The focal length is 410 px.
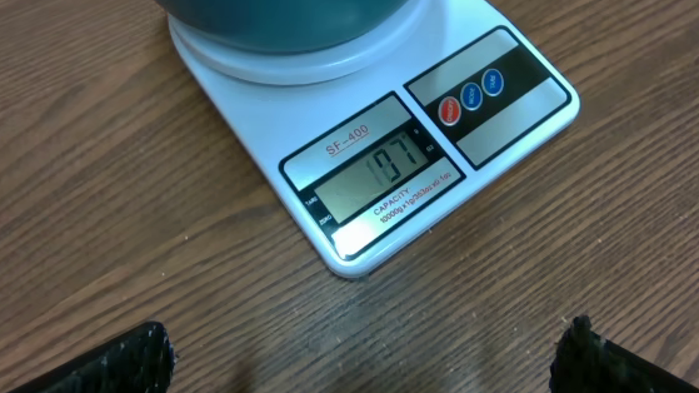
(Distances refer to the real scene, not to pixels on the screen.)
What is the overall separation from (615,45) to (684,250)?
0.409 feet

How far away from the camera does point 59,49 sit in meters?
0.252

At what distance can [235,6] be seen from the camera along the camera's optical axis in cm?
15.0

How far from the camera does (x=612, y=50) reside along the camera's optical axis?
228 millimetres

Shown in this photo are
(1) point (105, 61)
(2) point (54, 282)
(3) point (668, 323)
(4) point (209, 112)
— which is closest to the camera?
(3) point (668, 323)

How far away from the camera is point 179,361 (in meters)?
0.175

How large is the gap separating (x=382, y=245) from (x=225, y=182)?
8.9 centimetres

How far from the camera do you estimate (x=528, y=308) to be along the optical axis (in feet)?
0.570

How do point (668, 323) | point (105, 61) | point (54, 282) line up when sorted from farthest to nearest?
point (105, 61), point (54, 282), point (668, 323)

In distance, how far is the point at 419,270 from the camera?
0.184 meters

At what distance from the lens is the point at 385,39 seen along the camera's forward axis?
0.642ft

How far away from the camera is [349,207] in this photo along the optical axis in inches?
7.07

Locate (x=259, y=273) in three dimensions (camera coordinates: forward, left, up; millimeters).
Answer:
(188, 41, -35)

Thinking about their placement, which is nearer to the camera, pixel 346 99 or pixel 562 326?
pixel 562 326

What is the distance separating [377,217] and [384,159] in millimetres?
28

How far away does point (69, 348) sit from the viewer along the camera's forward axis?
180mm

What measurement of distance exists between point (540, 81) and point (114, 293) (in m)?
0.228

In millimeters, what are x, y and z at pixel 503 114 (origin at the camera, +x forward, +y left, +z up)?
(195, -75, 40)

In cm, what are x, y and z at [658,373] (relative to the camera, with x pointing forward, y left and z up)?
(6.6, -5.3, -3.1)

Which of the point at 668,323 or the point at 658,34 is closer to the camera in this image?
the point at 668,323

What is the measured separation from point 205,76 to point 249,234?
0.084 metres

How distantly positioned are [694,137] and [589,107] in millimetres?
55

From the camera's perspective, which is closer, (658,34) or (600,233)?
(600,233)
